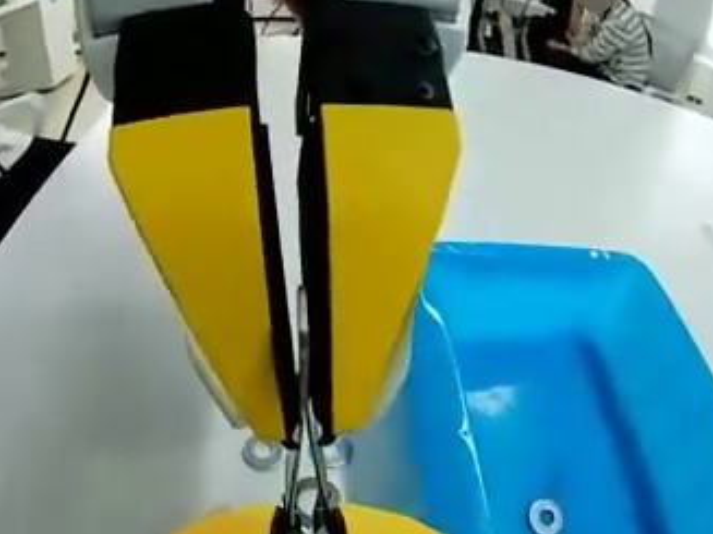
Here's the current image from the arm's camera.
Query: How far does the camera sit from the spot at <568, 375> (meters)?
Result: 0.200 m
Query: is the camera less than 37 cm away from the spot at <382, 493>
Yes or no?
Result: yes
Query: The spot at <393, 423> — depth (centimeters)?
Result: 17.6 cm
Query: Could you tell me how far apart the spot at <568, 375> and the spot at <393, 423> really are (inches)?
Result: 3.6 in
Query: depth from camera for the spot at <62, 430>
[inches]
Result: 6.0 in
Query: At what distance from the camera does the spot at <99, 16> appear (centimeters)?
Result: 6.1 cm
